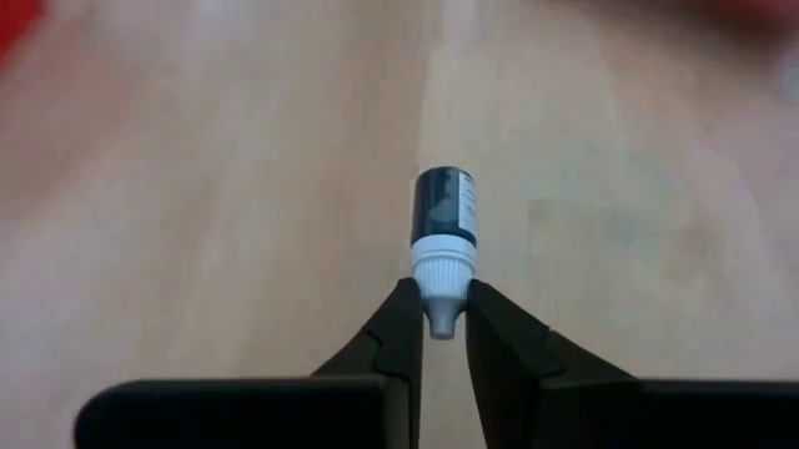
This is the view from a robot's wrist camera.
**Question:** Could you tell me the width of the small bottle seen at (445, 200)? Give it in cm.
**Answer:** The small bottle seen at (445, 200): about 1.7 cm.

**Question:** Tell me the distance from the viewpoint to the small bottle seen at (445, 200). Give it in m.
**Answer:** It's roughly 0.112 m from the lens.

